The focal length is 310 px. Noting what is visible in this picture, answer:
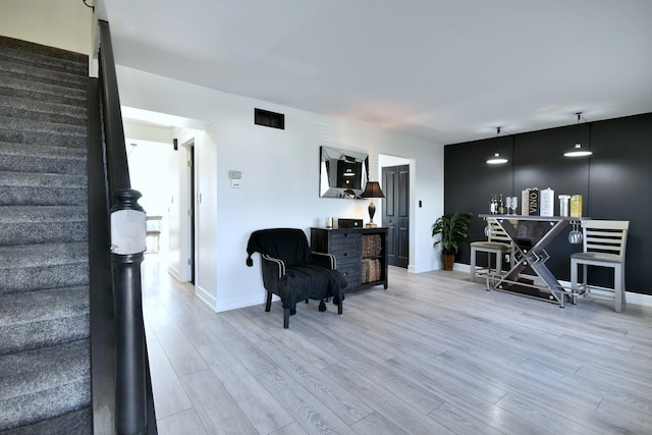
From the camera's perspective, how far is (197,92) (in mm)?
3377

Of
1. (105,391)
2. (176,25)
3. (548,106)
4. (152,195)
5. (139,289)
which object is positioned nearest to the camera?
(139,289)

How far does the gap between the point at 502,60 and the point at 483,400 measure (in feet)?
8.85

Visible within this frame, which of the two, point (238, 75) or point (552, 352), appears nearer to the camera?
point (552, 352)

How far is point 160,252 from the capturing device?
26.1 ft

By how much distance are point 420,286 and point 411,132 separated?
2.60 metres

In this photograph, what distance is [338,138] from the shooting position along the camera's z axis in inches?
182

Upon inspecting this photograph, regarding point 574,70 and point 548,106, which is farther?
point 548,106

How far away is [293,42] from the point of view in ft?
8.13

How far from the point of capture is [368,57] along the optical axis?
8.89 ft

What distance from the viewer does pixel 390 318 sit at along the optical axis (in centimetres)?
338

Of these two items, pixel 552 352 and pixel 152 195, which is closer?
pixel 552 352

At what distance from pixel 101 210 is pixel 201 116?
1.95 meters

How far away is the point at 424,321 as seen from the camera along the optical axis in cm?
329

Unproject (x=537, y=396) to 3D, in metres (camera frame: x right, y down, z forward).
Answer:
(1.36, 1.16, 1.99)

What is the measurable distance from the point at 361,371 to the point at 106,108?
7.25 feet

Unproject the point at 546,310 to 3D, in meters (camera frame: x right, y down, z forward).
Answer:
(2.66, 1.12, 3.72)

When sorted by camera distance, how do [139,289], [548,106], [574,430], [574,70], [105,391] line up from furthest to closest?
1. [548,106]
2. [574,70]
3. [574,430]
4. [105,391]
5. [139,289]

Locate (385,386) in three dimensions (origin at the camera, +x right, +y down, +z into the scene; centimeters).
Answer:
(40, 114, 208)

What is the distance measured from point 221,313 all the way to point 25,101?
250 cm

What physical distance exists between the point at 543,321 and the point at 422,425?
96.2 inches

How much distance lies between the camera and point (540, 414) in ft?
5.98

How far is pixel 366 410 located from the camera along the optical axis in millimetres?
1836
